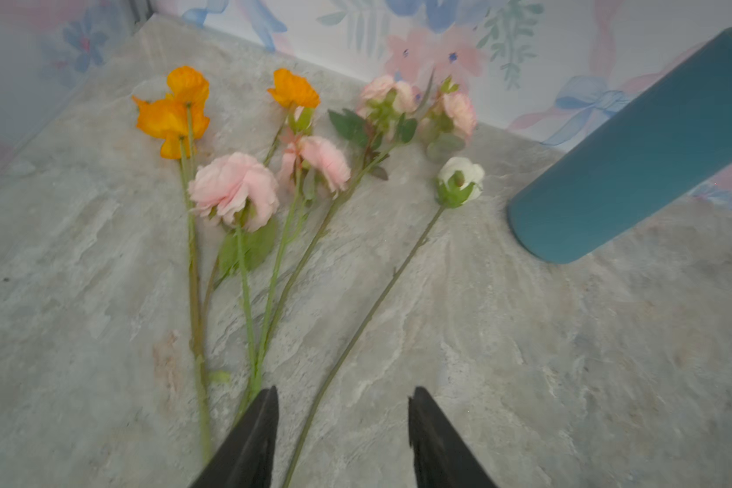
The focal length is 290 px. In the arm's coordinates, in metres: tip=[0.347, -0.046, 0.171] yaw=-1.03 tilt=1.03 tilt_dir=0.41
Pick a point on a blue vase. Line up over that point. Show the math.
Blue vase: pixel (602, 171)
Spot straight below the gripper: (295, 418)
Error right in the image ≈ 0.257 m
Error up in the image ≈ 0.182 m
Image right, in the arm's axes = (cos(yaw), sin(yaw)) = (cos(-1.03), sin(-1.03)) = (0.515, -0.857)
Image up, in the arm's axes = (-sin(yaw), cos(yaw)) = (0.857, 0.515)
Move = error right × image right + error up × image up = 0.257 × (0.515, -0.857) + 0.182 × (0.857, 0.515) = (0.288, -0.127) m
Goal = tip + move = (0.347, -0.046) + (0.288, -0.127) = (0.635, -0.173) m
Length of the move = √(0.288² + (-0.127)²) = 0.315 m
Lined up before the move (within 0.02 m)? 0.315 ≥ 0.02, so no
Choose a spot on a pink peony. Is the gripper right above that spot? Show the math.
Pink peony: pixel (234, 180)
Spot straight below the gripper: (295, 418)
Error right in the image ≈ -0.068 m
Error up in the image ≈ 0.160 m
Image right, in the arm's axes = (cos(yaw), sin(yaw)) = (cos(-1.03), sin(-1.03)) = (0.515, -0.857)
Image up, in the arm's axes = (-sin(yaw), cos(yaw)) = (0.857, 0.515)
Move = error right × image right + error up × image up = -0.068 × (0.515, -0.857) + 0.160 × (0.857, 0.515) = (0.102, 0.141) m
Goal = tip + move = (0.347, -0.046) + (0.102, 0.141) = (0.449, 0.095) m
Length of the move = √(0.102² + 0.141²) = 0.174 m
Lined up (within 0.02 m)? 0.174 ≥ 0.02, so no
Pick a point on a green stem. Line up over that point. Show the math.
Green stem: pixel (421, 241)
Spot straight below the gripper: (295, 418)
Error right in the image ≈ 0.129 m
Error up in the image ≈ 0.162 m
Image right, in the arm's axes = (cos(yaw), sin(yaw)) = (cos(-1.03), sin(-1.03)) = (0.515, -0.857)
Image up, in the arm's axes = (-sin(yaw), cos(yaw)) = (0.857, 0.515)
Move = error right × image right + error up × image up = 0.129 × (0.515, -0.857) + 0.162 × (0.857, 0.515) = (0.205, -0.027) m
Goal = tip + move = (0.347, -0.046) + (0.205, -0.027) = (0.552, -0.073) m
Length of the move = √(0.205² + (-0.027)²) = 0.207 m
Lined up before the move (within 0.02 m)? 0.207 ≥ 0.02, so no
